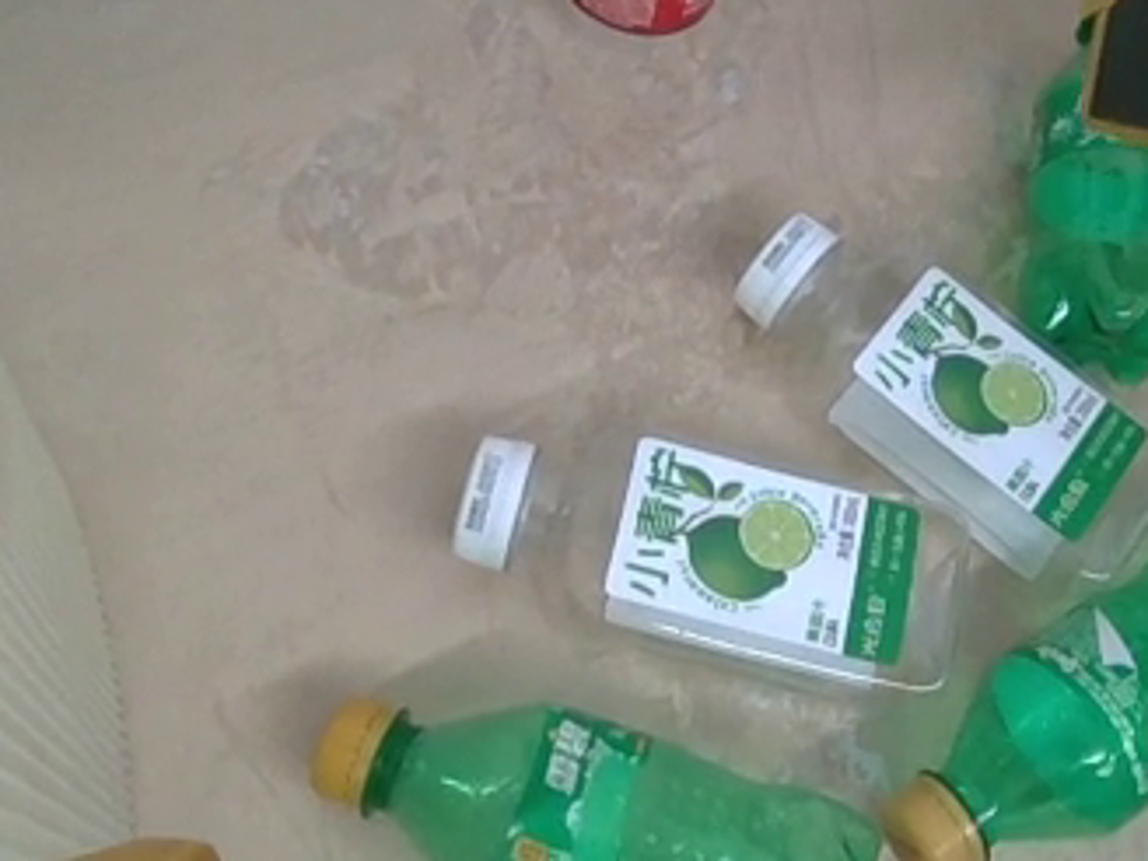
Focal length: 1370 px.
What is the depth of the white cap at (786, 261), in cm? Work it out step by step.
Actual size ≈ 3.8 cm
Endpoints: (747, 311), (817, 224)
Apparent size = √((817 − 747)² + (311 − 224)²) = 112 px
Depth = focal length × actual size ÷ apparent size = 1370 × 3.8 ÷ 112 = 46.5 cm
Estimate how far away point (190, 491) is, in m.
0.437
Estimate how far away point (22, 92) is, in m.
0.479
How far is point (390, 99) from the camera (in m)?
0.502
